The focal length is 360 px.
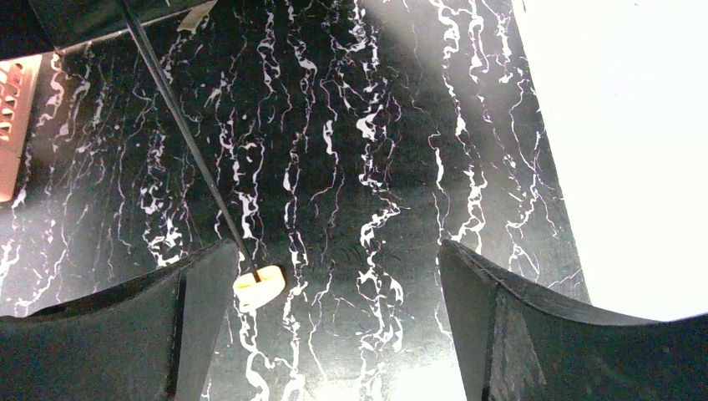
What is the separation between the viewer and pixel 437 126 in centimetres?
48.6

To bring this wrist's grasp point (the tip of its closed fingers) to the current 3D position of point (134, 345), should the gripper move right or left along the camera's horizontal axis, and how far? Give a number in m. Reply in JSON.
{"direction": "left", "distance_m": 0.041}

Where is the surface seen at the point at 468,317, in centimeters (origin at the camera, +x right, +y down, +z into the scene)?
(3.6, 3.5, 11.3)

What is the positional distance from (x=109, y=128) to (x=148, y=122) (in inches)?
2.25

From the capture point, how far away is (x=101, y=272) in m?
0.447

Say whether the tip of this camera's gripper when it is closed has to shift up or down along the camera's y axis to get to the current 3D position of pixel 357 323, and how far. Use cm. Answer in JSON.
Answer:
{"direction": "down", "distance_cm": 11.7}

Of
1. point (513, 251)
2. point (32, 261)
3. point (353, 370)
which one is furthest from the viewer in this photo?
point (32, 261)

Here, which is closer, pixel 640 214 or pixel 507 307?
pixel 507 307

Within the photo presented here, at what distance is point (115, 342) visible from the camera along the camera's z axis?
73mm

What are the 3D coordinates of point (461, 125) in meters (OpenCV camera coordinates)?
(0.143, -0.105, 0.484)

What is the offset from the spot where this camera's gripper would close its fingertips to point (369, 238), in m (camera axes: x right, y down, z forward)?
(0.026, 0.024, 0.292)

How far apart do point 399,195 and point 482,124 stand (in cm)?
15.1

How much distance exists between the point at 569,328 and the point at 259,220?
1.396 ft

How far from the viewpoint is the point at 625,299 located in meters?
0.384

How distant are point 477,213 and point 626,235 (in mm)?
161

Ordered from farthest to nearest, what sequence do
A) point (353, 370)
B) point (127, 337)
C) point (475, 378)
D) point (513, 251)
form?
point (513, 251)
point (353, 370)
point (475, 378)
point (127, 337)

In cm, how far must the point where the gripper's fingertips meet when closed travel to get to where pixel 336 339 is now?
28.8

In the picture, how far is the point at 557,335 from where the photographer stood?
6.5cm

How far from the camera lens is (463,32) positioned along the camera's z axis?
1.760 ft

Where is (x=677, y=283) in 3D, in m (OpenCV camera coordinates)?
(0.335, 0.082, 0.372)

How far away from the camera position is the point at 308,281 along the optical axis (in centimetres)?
42.8

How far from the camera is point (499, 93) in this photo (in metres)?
0.497

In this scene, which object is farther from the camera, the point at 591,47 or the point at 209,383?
the point at 591,47

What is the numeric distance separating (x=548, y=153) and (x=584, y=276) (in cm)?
15.8

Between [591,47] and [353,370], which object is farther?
[591,47]

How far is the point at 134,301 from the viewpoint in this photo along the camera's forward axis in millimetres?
83

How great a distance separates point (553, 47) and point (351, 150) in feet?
1.049
